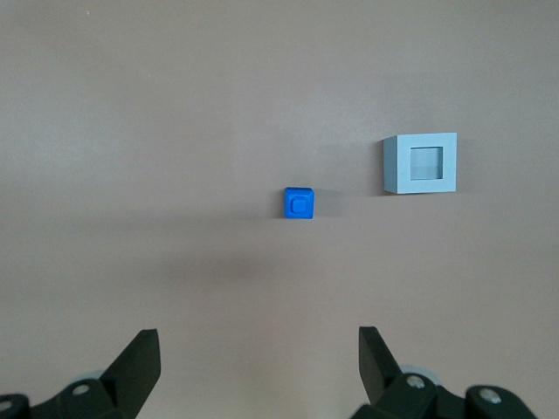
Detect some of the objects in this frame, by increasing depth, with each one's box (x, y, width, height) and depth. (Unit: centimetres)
1. light blue box: [383, 133, 74, 61]; 52.6 cm
2. blue cube: [285, 187, 29, 32]; 52.9 cm

